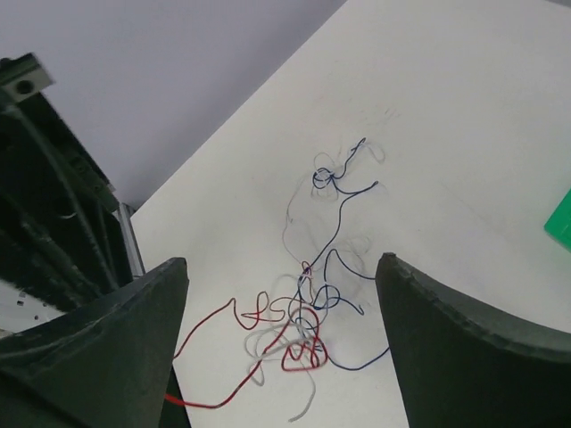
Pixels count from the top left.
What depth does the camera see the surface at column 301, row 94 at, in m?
It's roughly 0.663 m from the lens.
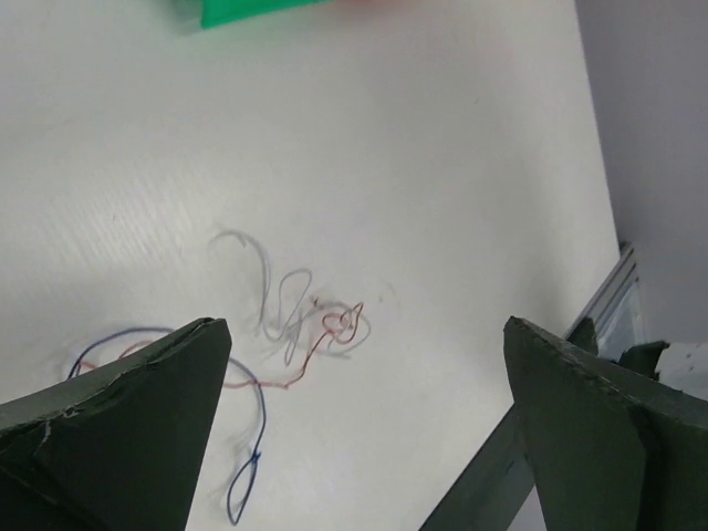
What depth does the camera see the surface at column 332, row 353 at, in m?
It's roughly 0.385 m from the lens.
